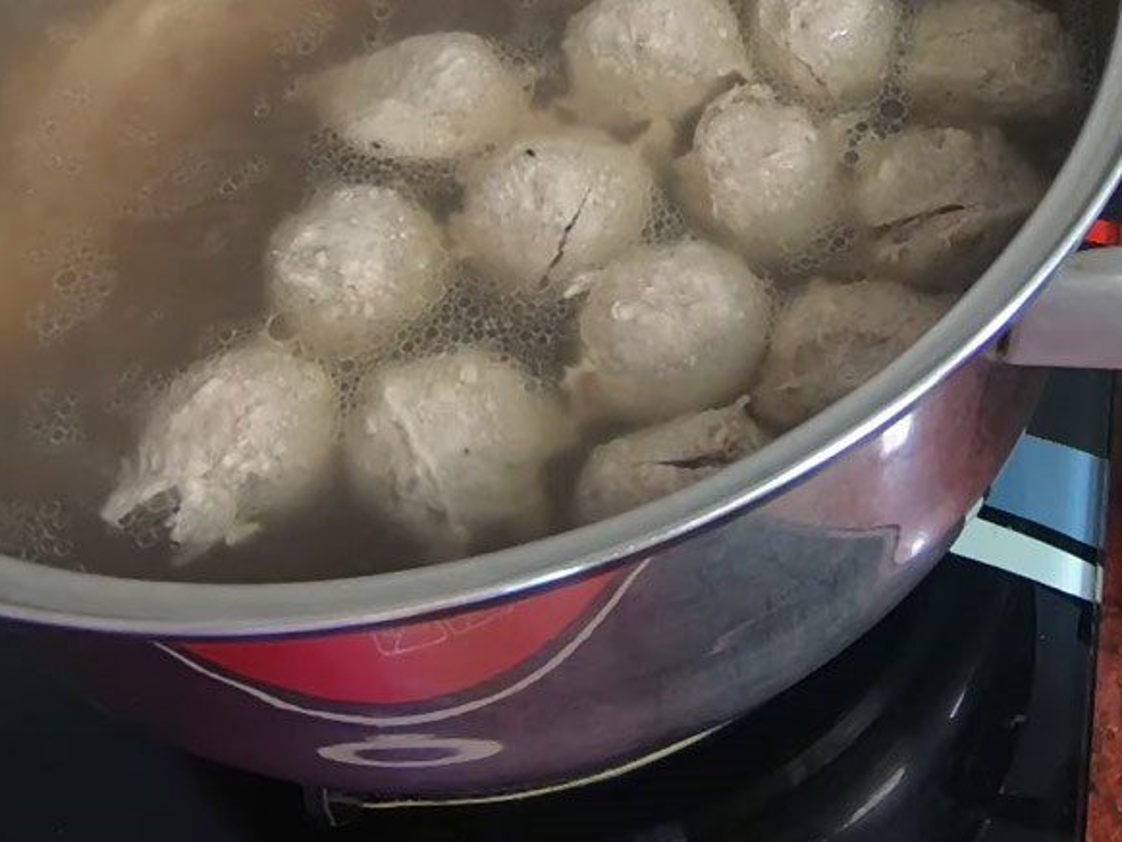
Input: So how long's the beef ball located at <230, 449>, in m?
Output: 0.044 m
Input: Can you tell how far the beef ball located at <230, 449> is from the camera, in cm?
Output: 41.8 cm
